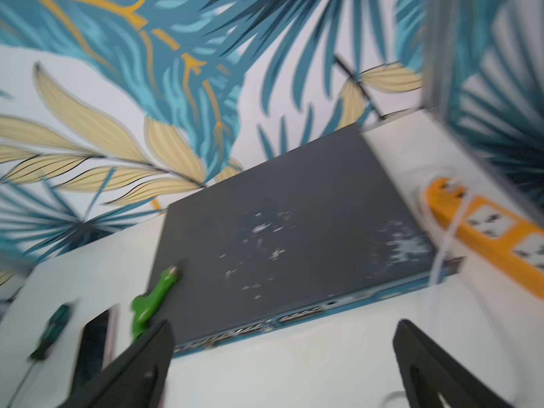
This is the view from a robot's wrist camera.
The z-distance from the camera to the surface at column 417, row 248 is 26.8 cm.
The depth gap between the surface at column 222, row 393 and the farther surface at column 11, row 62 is 7.6 cm.
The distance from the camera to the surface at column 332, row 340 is 29.3 cm.
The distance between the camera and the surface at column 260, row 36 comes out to 39.0 cm.
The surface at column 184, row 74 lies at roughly 41.8 cm from the camera.
